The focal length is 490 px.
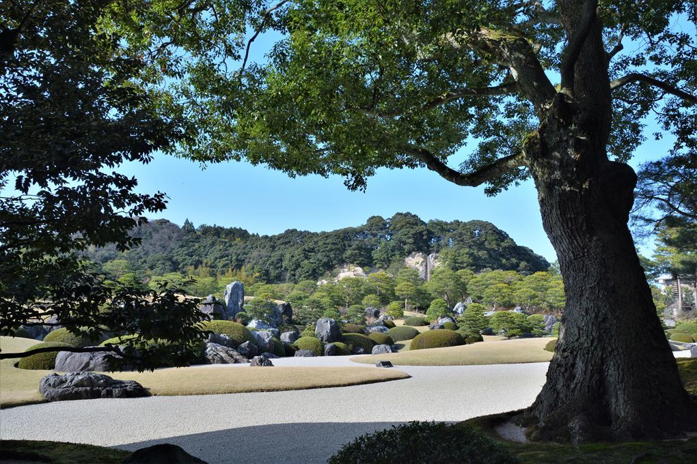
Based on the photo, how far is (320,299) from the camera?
2834 centimetres

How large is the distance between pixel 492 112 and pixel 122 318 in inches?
312

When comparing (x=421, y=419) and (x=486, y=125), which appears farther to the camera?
(x=486, y=125)

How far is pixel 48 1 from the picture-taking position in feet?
14.8

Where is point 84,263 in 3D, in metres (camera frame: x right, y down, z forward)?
(-2.26, 0.27, 4.19)

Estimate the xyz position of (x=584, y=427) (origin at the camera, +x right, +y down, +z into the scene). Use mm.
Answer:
(2448, 2030, 5074)

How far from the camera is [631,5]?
6.52 metres

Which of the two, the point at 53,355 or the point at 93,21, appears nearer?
the point at 93,21

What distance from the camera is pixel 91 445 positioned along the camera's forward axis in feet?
17.0

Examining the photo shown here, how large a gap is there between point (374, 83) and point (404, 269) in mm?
39004

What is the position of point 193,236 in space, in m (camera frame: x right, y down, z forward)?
(-16.49, 0.47, 51.91)

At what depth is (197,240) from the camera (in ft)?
170

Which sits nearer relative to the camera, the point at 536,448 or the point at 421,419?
the point at 536,448

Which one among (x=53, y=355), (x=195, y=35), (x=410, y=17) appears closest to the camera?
(x=410, y=17)

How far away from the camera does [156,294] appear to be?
12.6ft

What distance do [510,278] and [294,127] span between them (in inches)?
1433

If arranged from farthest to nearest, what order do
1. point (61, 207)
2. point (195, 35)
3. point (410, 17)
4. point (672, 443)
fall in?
point (195, 35) > point (410, 17) > point (672, 443) > point (61, 207)

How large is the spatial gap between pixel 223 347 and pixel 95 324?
504 inches

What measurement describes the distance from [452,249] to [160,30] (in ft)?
151

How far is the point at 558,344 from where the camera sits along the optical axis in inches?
230

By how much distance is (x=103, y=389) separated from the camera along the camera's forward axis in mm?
9023

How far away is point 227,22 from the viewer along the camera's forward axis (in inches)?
339

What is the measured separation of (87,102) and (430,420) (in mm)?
5563
